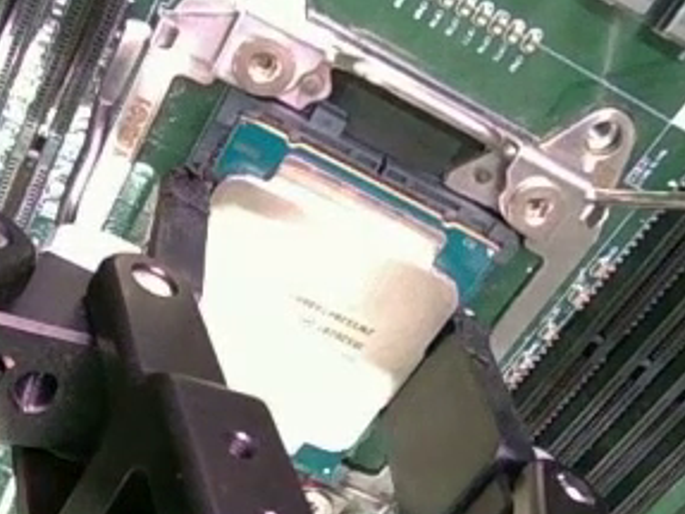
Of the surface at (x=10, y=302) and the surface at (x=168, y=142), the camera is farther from the surface at (x=168, y=142).
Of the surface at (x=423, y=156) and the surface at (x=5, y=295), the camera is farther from the surface at (x=423, y=156).
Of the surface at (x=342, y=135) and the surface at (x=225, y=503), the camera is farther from the surface at (x=342, y=135).
